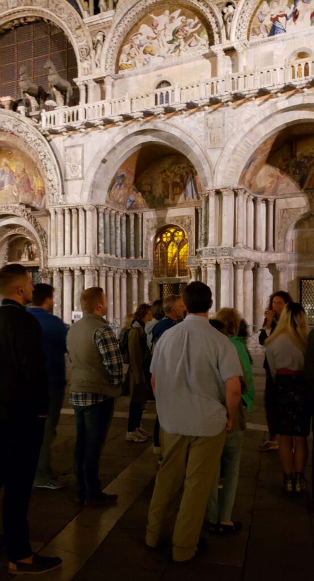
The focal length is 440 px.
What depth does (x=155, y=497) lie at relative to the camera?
10.0 feet

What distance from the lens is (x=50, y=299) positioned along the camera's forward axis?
4.56 metres

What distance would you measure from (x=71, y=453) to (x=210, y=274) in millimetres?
10452

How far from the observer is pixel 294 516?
372 cm

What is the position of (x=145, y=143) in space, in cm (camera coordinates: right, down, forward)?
(-45, -557, 1678)

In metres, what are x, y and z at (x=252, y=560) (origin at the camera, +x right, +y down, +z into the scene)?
(0.66, 1.85, 3.03)

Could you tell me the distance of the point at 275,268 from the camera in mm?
16656

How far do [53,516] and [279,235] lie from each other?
1455 cm

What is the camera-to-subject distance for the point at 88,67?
1861cm

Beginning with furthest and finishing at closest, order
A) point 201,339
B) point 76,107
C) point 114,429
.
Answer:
point 76,107 > point 114,429 > point 201,339

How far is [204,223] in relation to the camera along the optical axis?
15539 millimetres

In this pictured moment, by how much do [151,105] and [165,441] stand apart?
15.4 metres

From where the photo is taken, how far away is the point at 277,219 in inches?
656

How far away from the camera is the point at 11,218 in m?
21.3

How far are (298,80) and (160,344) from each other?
13.3m

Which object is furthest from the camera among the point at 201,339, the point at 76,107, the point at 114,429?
the point at 76,107

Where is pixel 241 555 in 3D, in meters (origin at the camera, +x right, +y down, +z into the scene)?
(0.59, 1.86, 3.09)

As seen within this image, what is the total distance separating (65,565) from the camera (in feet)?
9.76

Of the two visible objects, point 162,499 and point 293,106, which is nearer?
point 162,499

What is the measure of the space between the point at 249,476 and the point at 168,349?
8.00 ft

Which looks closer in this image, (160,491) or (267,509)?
(160,491)

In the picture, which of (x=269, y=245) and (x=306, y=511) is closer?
(x=306, y=511)

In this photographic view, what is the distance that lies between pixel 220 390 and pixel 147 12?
62.3ft
